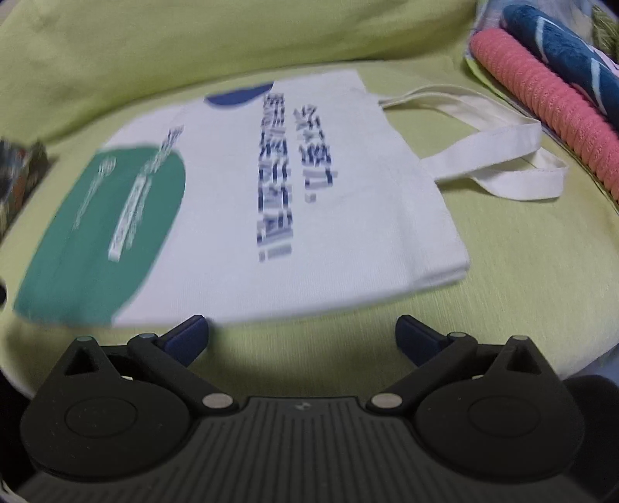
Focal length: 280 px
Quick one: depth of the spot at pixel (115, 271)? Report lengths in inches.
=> The camera is 7.1in from the spot at pixel (115, 271).
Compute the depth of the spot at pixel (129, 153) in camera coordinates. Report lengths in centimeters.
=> It's about 28.5cm away.
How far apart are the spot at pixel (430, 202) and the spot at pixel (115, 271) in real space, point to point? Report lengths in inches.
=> Approximately 9.0in.
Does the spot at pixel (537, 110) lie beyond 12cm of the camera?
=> yes
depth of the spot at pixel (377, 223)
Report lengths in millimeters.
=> 181mm from the camera.
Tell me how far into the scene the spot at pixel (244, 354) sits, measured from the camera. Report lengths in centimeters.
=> It's about 14.6cm away.
